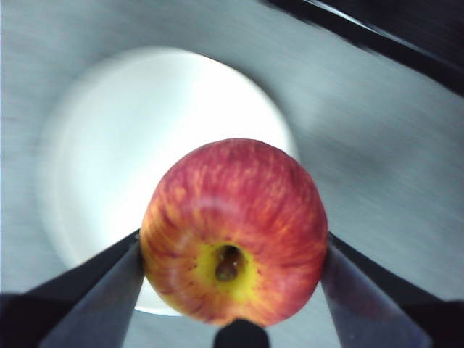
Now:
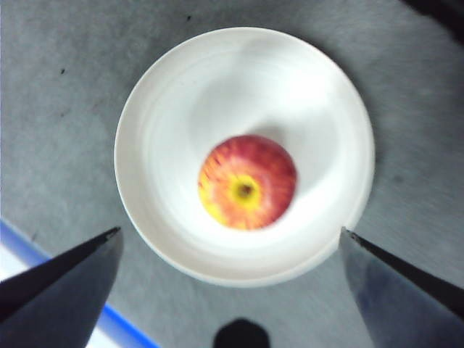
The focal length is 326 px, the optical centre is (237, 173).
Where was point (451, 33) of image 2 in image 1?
[347, 32]
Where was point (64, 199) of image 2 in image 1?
[2, 242]
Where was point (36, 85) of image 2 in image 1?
out of view
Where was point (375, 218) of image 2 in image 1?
hidden
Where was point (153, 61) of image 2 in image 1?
[83, 98]
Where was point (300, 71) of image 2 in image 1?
[213, 85]
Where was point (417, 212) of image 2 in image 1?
[352, 207]
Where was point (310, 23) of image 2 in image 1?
[220, 45]
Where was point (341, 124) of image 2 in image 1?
[258, 127]
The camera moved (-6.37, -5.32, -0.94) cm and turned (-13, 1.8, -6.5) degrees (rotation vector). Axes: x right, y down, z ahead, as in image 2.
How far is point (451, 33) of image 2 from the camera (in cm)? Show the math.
Match in image 1: (347, 32)
Lens distortion: small
With the camera's turn undone = (347, 32) rotated by (13, -1.8, 6.5) degrees = (371, -49)
Disparity in y = -49 − 33 = -82 px
Pixels from centre = -49 − 173 = -222 px
Depth = (focal length × move down − pixels from centre × move ahead) / disparity = (326 × (-5.32) − (-222) × (-0.94)) / (-82) = (-1734.32 − 208.68) / (-82) = -1943 / (-82) = 23.7 cm
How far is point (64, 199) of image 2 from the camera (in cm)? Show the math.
Match in image 1: (2, 242)
Lens distortion: small
With the camera's turn undone = (2, 242) rotated by (13, -1.8, 6.5) degrees = (-13, 140)
Disparity in x = -13 − 64 = -77 px
Pixels from centre = -13 − 237 = -250 px
Depth = (focal length × move right − pixels from centre × move ahead) / disparity = (326 × (-6.37) − (-250) × (-0.94)) / (-77) = (-2076.62 − 235) / (-77) = -2311.62 / (-77) = 30.0 cm
